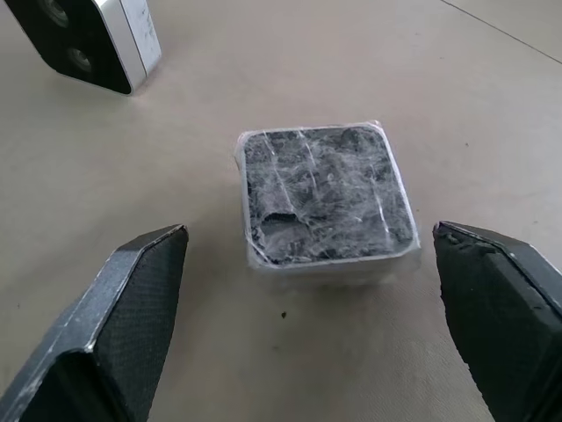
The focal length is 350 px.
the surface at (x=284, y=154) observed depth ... 3.9 in
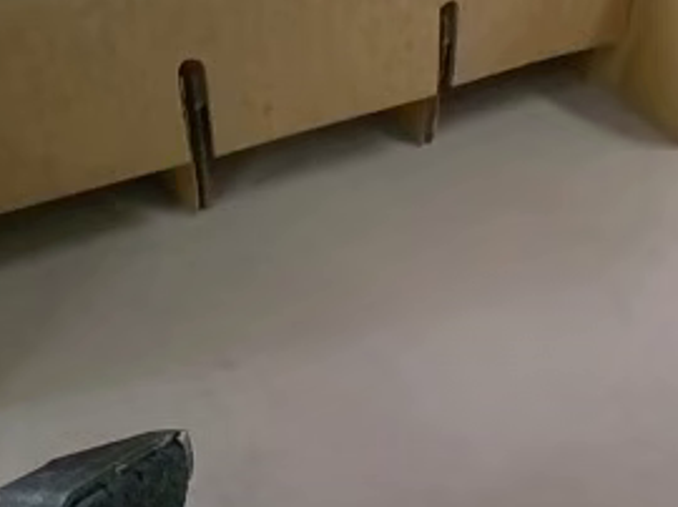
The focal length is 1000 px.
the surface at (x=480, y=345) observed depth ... 5.4 in
